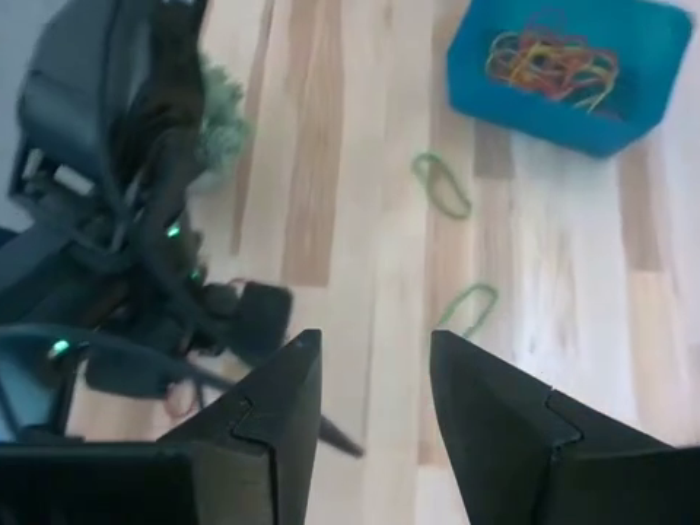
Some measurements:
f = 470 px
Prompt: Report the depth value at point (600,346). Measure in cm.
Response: 40.8 centimetres

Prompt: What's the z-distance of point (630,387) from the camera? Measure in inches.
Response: 15.7 inches

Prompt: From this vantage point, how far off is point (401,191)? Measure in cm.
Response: 46.0 centimetres

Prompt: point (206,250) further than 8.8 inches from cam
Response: yes

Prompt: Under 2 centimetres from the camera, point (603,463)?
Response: no

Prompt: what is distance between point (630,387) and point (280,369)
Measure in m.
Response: 0.409 metres

